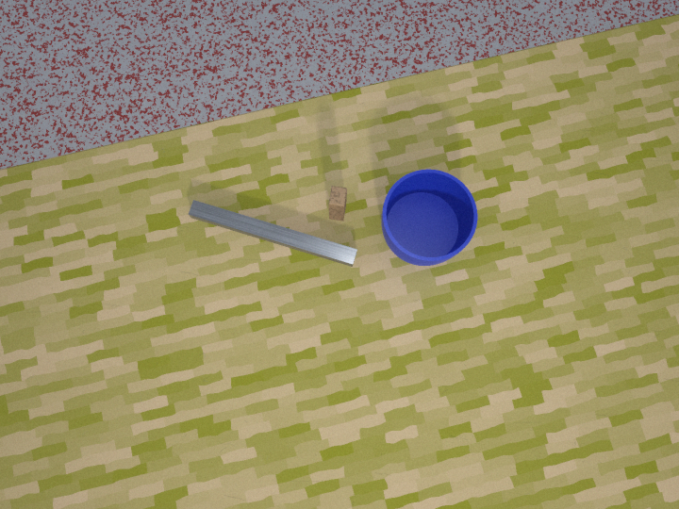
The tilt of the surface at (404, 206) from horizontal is 0°.
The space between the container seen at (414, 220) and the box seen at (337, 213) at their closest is 0.033 meters.
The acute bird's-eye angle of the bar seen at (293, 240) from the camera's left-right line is 17°.
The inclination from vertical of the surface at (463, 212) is 6°.
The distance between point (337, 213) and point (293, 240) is 0.046 meters.
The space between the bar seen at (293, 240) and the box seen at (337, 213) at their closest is 0.022 meters.
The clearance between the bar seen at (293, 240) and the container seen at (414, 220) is 0.026 meters.
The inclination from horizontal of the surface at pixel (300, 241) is 1°.
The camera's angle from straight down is 11°.
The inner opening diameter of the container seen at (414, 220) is 0.074 meters.
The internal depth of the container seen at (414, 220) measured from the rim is 0.044 meters.
